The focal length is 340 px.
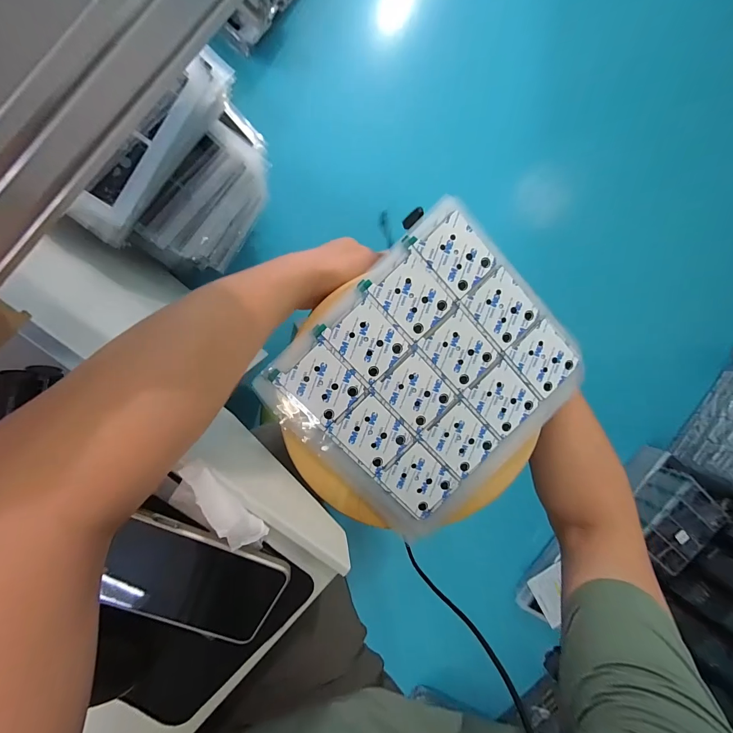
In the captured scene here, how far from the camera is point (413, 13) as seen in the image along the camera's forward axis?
5.445ft

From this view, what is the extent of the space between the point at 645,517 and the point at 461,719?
101.7cm

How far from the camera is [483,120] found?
5.744 feet

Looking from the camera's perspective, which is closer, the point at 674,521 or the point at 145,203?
the point at 145,203

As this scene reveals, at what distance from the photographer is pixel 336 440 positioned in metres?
0.335

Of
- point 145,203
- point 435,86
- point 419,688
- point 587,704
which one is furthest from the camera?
point 435,86

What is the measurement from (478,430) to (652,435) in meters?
1.255

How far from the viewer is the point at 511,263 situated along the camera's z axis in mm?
2136

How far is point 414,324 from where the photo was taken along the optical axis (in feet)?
1.078

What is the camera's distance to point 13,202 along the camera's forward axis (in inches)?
4.30

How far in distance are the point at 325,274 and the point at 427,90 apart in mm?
1877

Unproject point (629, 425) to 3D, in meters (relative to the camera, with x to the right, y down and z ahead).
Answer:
(1.047, 0.234, 1.350)

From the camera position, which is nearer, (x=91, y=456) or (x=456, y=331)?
(x=91, y=456)

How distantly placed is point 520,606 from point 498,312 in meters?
1.167

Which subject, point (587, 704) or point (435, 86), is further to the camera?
point (435, 86)

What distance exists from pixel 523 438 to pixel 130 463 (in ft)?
1.147

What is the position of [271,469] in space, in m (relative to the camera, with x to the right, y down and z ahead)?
(-0.095, 0.103, 0.340)

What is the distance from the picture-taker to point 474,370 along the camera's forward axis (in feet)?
1.119

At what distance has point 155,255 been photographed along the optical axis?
64.7cm

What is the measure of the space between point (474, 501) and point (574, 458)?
135 millimetres

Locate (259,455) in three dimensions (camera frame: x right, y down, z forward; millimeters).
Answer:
(-108, 90, 344)

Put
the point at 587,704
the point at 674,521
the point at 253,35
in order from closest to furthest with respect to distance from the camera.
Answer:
1. the point at 587,704
2. the point at 253,35
3. the point at 674,521

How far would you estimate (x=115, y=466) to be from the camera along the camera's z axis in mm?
157
